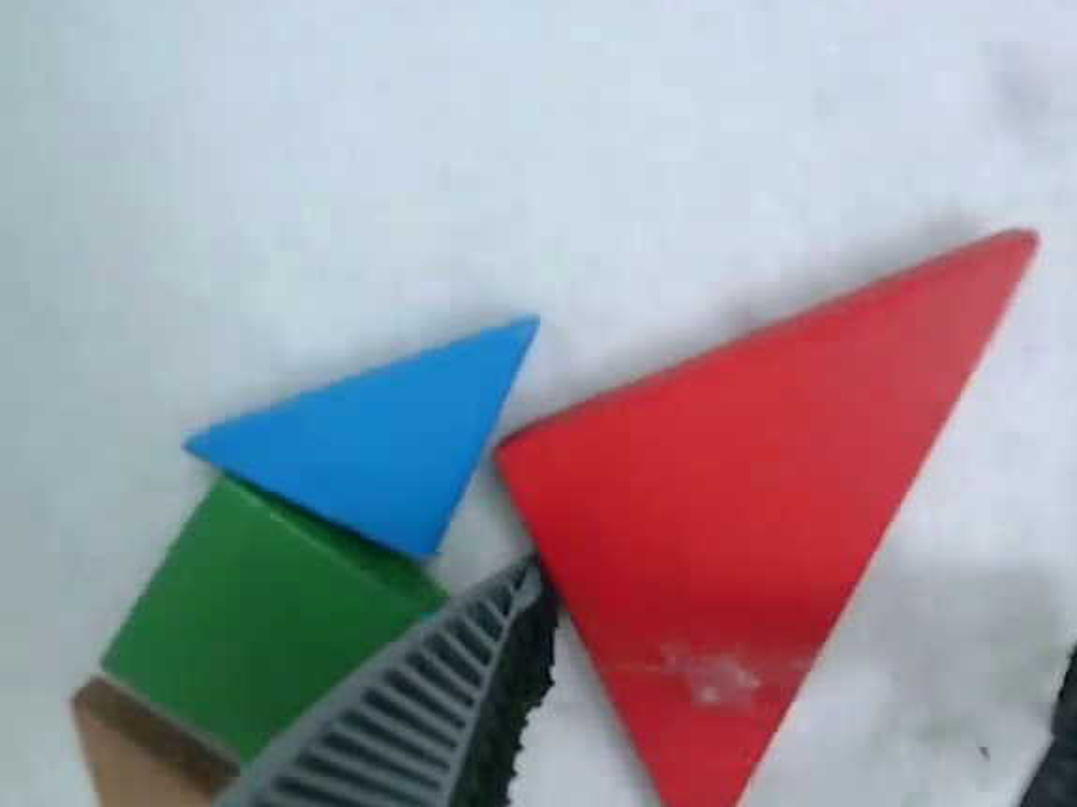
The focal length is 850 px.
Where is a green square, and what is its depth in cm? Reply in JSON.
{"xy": [254, 610], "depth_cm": 11.2}
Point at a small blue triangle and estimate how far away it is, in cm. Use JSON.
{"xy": [378, 441], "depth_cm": 10.9}
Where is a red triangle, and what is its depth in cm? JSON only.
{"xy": [751, 526], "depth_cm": 11.0}
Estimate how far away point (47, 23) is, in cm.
10.0
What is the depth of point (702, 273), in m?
0.108
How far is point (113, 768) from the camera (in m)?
0.121
